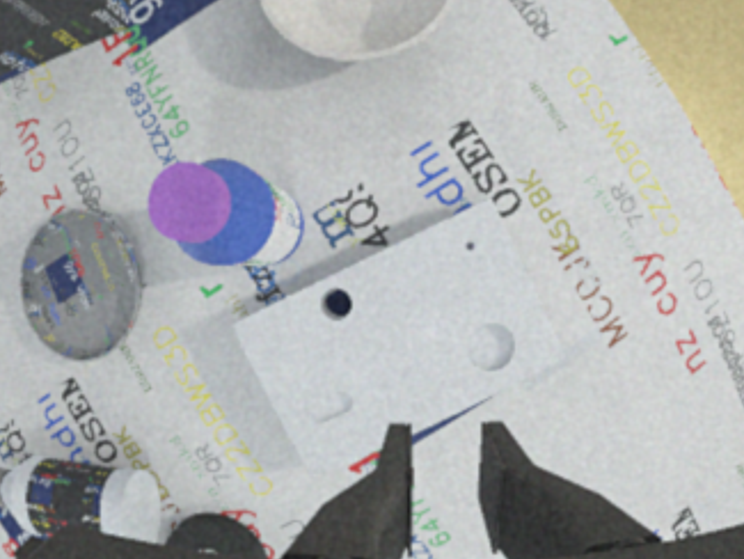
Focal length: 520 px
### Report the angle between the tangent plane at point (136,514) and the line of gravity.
0 degrees

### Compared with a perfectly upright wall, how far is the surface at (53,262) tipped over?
89 degrees

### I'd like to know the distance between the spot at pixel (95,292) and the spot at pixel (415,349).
21.5 centimeters

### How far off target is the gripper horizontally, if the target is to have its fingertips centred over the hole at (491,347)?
4.5 centimeters

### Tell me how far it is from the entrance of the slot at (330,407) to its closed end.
0.4 centimeters

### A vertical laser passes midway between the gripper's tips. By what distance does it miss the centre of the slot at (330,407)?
6.0 centimeters

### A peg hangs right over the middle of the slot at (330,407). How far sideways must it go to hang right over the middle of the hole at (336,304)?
6.0 centimeters

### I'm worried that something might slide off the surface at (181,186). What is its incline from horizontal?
0 degrees

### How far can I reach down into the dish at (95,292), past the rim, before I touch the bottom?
1.2 centimeters

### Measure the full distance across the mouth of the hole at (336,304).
1.8 centimeters

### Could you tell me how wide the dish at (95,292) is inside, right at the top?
9.8 centimeters

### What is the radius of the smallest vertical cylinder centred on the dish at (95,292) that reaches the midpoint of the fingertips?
22.1 centimeters

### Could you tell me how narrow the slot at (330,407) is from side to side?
1.3 centimeters

